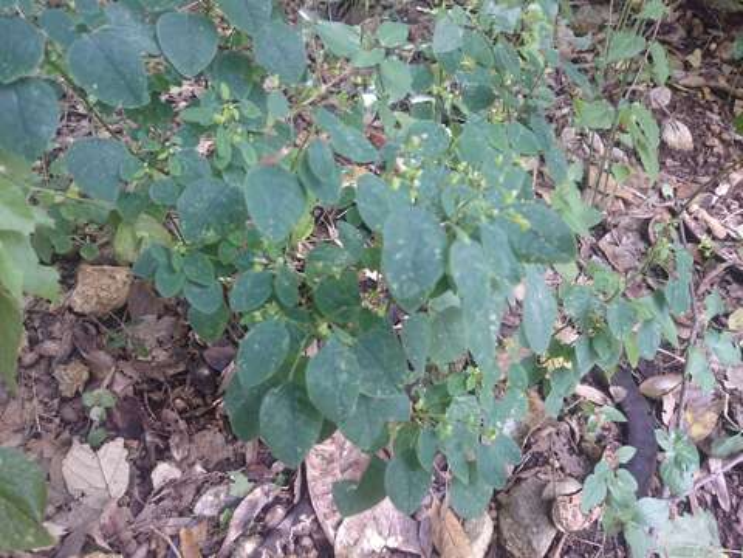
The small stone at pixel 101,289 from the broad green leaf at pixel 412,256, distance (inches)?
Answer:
The distance is about 19.0 inches.
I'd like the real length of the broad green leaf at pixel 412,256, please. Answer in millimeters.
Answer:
Roughly 59 millimeters at its longest.
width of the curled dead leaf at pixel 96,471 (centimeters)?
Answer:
Close to 5.5 centimeters.
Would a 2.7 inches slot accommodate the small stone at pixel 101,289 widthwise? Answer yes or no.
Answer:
yes
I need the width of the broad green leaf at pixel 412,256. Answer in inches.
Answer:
roughly 1.4 inches
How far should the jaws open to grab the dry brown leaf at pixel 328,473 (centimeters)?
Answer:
Around 4.4 centimeters, I'd say.
